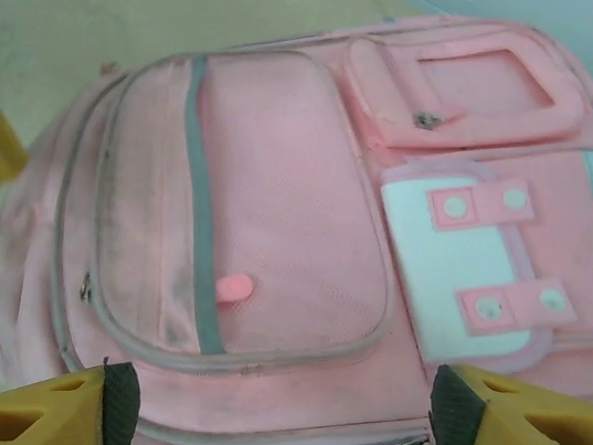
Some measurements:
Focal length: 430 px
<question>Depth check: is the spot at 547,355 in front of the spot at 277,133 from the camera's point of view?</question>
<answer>yes</answer>
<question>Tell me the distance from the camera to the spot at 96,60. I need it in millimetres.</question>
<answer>428mm</answer>
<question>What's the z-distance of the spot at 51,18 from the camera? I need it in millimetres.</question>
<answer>457mm</answer>
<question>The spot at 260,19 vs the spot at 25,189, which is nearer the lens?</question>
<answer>the spot at 25,189</answer>
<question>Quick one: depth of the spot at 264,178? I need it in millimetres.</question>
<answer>262mm</answer>
